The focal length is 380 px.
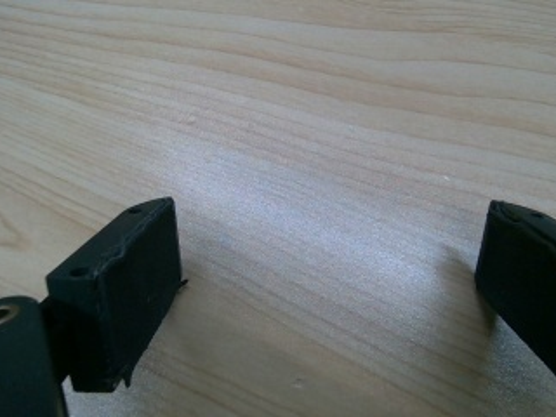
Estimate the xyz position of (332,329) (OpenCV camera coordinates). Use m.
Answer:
(0.014, 0.031, 0.095)

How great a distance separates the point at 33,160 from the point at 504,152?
150mm

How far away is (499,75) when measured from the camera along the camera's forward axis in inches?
5.20

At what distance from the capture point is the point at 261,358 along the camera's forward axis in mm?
93

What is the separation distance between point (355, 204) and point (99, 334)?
74 mm

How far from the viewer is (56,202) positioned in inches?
4.53

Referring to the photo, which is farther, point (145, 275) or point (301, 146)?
point (301, 146)

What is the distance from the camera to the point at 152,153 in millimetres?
122

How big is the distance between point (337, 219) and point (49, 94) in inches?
4.30

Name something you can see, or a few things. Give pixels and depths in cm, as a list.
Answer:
- table (320, 105): 12.8 cm

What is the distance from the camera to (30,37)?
0.489 feet

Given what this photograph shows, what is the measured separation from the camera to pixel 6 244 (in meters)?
0.110

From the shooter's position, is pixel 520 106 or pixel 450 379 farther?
pixel 520 106

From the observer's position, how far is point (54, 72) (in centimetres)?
14.0

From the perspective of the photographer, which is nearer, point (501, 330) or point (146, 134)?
point (501, 330)

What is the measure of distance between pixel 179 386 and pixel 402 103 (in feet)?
0.357

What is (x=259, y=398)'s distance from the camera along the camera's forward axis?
0.089 meters

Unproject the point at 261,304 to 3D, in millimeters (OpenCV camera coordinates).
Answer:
(-4, 25, 99)
